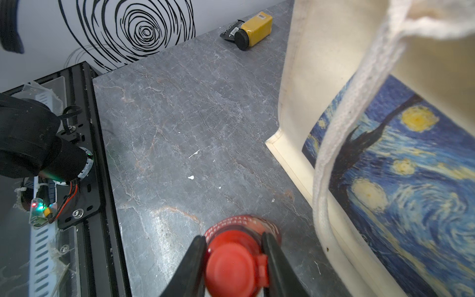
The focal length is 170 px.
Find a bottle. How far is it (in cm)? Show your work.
Pixel: (256, 28)
Edge pixels: (235, 43), (271, 17)
Span in the image = √((271 − 235)² + (43 − 17)²) = 44 px
Real span ≈ 11.2 cm
Depth = focal length × real span ÷ span in the image = 170 × 11.2 ÷ 44 = 43.3 cm
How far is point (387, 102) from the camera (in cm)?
12.1
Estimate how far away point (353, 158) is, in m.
0.153
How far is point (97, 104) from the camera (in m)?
0.395
